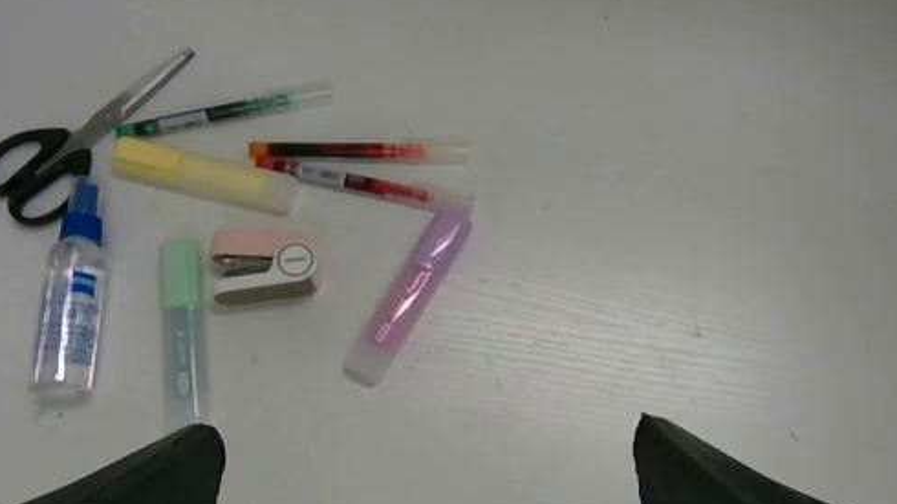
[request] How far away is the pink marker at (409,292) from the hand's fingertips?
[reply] 11.6 inches
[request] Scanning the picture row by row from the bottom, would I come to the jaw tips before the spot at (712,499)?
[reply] No
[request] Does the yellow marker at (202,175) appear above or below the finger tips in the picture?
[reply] Above
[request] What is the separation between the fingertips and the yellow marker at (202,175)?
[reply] 14.1 inches
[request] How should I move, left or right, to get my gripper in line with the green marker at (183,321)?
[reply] Left
